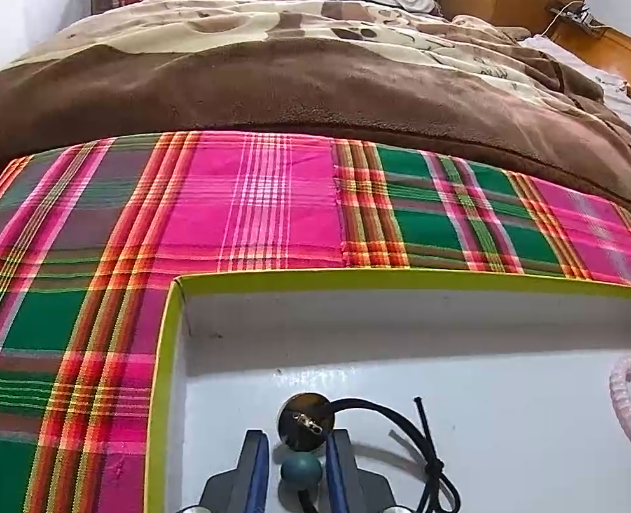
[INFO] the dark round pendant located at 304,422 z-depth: 4.5 inches
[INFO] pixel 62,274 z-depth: 6.6 inches
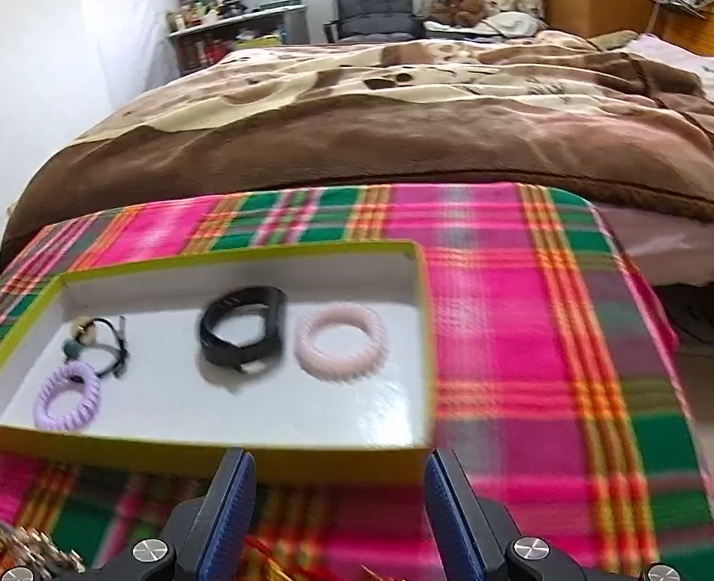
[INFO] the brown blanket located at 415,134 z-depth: 28.9 inches
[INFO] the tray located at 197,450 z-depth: 6.9 inches
